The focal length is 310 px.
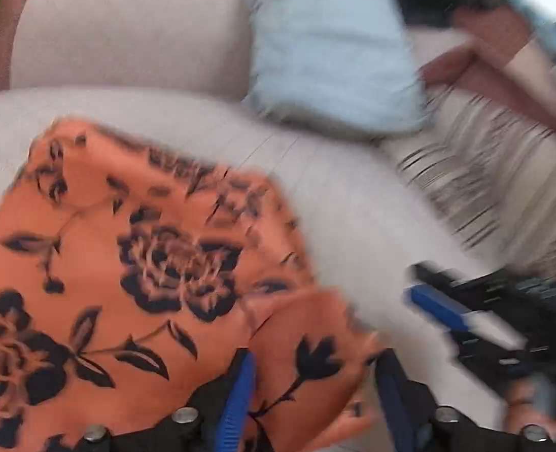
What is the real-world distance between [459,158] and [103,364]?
70.9cm

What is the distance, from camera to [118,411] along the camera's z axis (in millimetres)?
110

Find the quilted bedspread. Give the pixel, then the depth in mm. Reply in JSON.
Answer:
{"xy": [339, 192], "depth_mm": 430}

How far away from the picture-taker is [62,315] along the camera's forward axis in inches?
5.01

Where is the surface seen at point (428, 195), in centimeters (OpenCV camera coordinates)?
(28.2, -6.7, 54.2)

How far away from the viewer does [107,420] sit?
104 mm

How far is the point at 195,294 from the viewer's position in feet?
0.570

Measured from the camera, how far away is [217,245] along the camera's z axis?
210 mm

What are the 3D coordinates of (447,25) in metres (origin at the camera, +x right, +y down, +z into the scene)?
(0.412, -0.554, 0.606)

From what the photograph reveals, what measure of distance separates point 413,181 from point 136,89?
52.0cm

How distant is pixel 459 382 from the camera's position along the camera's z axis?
0.275 m

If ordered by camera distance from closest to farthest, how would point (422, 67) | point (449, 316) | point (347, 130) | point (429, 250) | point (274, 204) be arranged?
point (449, 316) → point (274, 204) → point (429, 250) → point (347, 130) → point (422, 67)

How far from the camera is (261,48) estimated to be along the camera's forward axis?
0.411m

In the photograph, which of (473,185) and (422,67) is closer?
(473,185)

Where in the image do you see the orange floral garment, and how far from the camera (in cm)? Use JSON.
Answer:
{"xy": [121, 293], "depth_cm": 15.4}

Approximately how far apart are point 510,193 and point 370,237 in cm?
35.6

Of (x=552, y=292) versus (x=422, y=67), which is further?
(x=422, y=67)

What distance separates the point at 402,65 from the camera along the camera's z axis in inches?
21.43

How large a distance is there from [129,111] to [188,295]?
31.7cm
